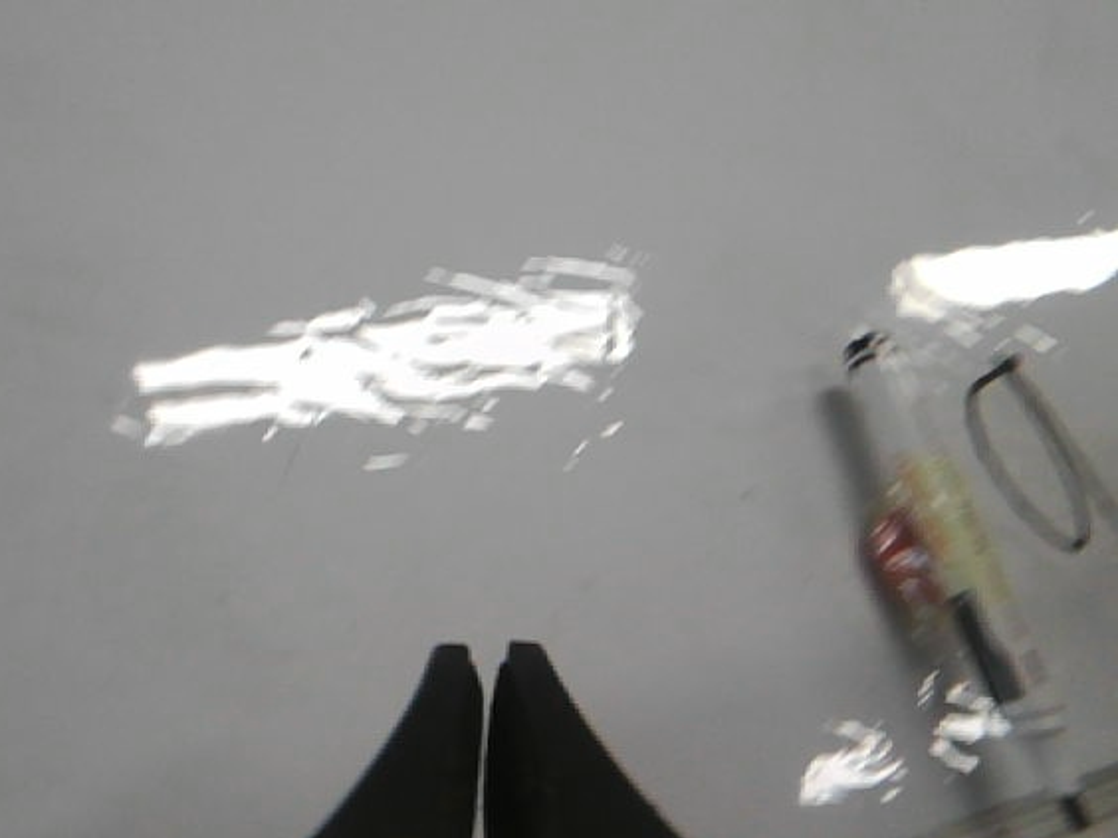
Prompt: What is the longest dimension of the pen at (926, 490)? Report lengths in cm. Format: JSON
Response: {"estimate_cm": 14.1}

